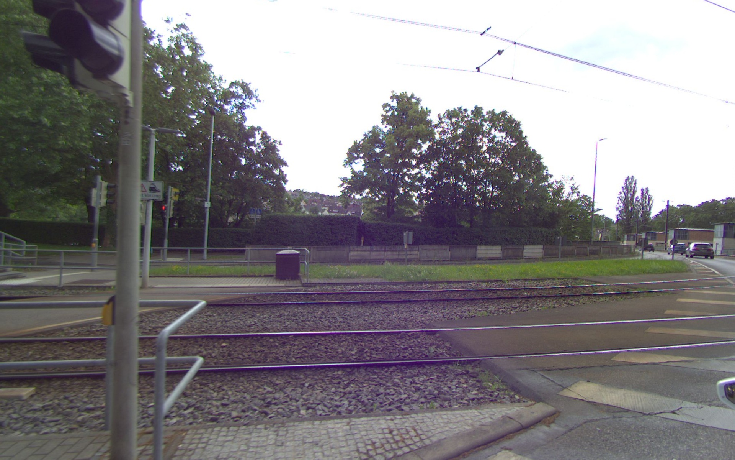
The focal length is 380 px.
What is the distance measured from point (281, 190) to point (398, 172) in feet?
27.7

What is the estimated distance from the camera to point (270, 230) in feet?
82.4

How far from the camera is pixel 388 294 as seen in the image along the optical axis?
9.10 metres

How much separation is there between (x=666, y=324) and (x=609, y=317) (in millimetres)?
835

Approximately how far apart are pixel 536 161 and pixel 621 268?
12.9 metres

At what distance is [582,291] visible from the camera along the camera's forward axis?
33.1 feet

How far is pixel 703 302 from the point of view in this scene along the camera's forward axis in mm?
8556

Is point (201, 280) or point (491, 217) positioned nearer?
point (201, 280)

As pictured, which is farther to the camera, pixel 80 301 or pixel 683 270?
pixel 683 270

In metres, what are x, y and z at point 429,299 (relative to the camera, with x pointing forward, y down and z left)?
(8.55, 1.45, -1.34)

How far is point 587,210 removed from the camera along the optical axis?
114ft

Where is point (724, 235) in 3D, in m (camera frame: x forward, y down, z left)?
(67.03, 0.46, -62.91)

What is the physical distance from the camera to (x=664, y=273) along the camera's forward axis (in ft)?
49.1

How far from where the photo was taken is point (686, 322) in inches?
261

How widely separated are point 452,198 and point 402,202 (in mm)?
4185

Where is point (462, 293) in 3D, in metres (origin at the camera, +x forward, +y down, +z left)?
(9.14, 1.42, -2.24)

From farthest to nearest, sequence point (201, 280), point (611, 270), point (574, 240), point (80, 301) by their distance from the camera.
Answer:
point (574, 240) → point (611, 270) → point (201, 280) → point (80, 301)

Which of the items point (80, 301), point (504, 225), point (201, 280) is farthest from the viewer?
point (504, 225)

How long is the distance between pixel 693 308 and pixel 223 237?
24.4m

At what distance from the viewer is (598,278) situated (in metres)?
13.1

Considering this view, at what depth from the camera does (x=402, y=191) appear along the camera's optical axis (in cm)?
2810

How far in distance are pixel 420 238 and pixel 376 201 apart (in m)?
7.79

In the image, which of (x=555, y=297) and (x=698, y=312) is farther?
(x=555, y=297)
